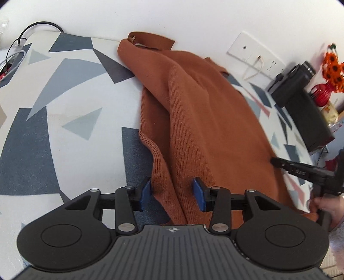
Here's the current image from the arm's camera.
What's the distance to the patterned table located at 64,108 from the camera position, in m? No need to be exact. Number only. 0.19
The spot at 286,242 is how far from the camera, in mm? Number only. 42
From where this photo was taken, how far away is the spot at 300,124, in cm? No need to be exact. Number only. 56
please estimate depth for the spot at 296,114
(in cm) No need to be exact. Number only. 58
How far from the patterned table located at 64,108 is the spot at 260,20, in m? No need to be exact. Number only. 0.55
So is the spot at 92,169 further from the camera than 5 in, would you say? yes
